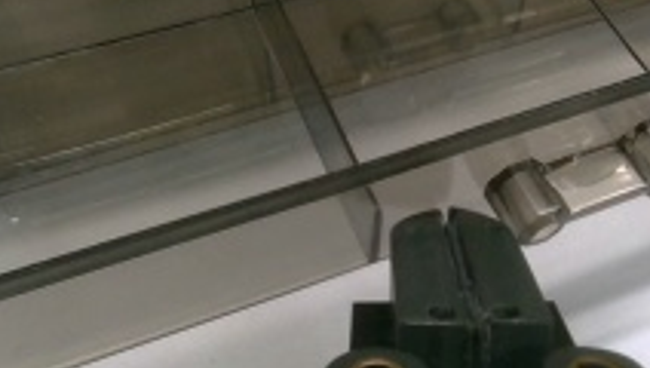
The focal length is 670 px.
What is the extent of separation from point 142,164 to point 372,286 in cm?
6.6

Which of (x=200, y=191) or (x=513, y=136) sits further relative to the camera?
(x=200, y=191)

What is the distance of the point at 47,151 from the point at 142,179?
2.5cm

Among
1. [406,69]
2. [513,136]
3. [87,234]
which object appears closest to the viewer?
[513,136]

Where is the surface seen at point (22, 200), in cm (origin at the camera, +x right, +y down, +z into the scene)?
(-7.2, 0.4, 16.4)

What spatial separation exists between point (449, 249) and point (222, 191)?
8.4cm

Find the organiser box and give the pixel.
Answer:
(111, 90)

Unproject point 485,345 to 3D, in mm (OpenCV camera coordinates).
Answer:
(19, 19, 75)

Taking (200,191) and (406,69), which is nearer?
(200,191)

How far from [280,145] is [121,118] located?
0.042 m

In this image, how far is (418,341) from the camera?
77mm

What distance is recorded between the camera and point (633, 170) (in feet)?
0.343

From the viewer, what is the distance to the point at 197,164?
16.9 centimetres

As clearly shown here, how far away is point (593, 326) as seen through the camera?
0.140m

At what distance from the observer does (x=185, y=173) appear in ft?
0.550

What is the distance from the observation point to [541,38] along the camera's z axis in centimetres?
19.1

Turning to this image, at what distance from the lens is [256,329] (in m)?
0.144

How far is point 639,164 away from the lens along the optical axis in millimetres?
104
